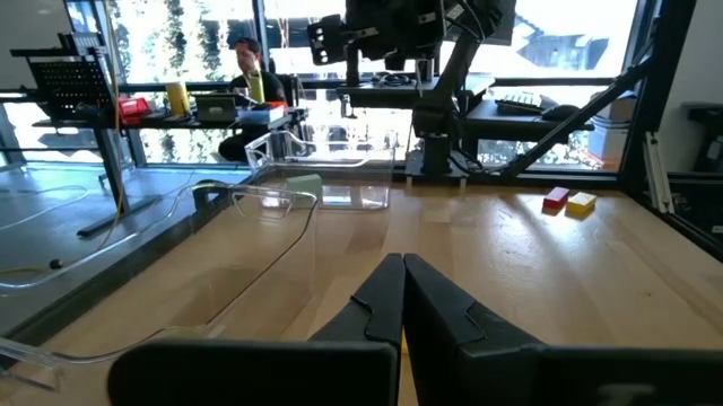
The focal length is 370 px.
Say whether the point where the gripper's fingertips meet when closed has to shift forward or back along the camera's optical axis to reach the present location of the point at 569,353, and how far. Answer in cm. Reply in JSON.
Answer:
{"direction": "back", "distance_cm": 7.5}

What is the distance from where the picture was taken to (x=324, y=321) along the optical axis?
37.2cm

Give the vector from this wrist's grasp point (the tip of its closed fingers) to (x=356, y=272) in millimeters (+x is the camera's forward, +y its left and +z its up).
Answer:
(348, 21, -64)

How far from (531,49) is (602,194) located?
2.93 m

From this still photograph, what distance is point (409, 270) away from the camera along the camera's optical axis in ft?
0.30

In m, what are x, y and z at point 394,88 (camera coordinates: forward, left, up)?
(1.216, -0.100, 0.393)

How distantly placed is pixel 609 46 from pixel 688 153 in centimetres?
107.5

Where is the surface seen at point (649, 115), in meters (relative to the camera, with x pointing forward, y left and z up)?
(0.649, -0.510, 0.163)

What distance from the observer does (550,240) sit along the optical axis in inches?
20.64

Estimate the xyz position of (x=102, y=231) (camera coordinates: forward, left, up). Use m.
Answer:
(2.539, 1.843, -0.179)

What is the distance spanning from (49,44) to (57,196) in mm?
1310

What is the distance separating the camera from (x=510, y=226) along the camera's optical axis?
1.874 ft

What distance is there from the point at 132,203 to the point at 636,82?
10.934 feet

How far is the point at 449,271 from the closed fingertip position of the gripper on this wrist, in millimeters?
365

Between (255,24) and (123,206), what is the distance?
188.9 centimetres

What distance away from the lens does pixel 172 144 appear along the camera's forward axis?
356.1 cm

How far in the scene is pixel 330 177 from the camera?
793 mm

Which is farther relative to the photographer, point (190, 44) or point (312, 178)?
point (190, 44)

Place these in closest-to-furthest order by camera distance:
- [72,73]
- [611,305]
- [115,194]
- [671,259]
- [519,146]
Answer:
[611,305] → [671,259] → [519,146] → [72,73] → [115,194]

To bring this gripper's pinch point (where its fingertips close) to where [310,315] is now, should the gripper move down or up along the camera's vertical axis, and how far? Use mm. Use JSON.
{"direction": "down", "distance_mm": 95}

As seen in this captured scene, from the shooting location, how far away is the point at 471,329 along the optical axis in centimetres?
6.2

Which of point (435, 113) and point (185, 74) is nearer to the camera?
point (435, 113)

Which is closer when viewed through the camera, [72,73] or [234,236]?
[234,236]

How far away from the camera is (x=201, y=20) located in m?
3.23

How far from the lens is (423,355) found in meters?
0.08

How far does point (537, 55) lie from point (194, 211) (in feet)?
11.03

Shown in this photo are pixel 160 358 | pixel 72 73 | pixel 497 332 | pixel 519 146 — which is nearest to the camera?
pixel 160 358
